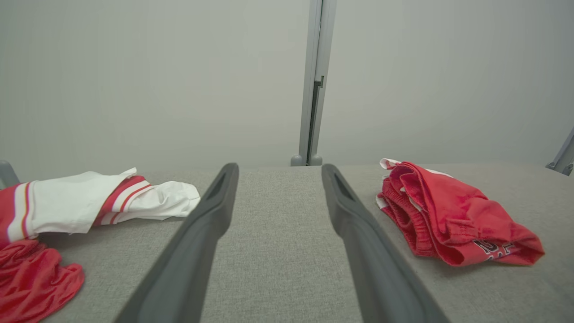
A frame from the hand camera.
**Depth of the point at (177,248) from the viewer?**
6.3 centimeters.

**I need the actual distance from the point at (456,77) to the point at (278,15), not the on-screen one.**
59.1 centimeters.

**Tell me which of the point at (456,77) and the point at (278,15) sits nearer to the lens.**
The point at (278,15).

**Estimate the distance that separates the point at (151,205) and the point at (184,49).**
47.6 centimeters.

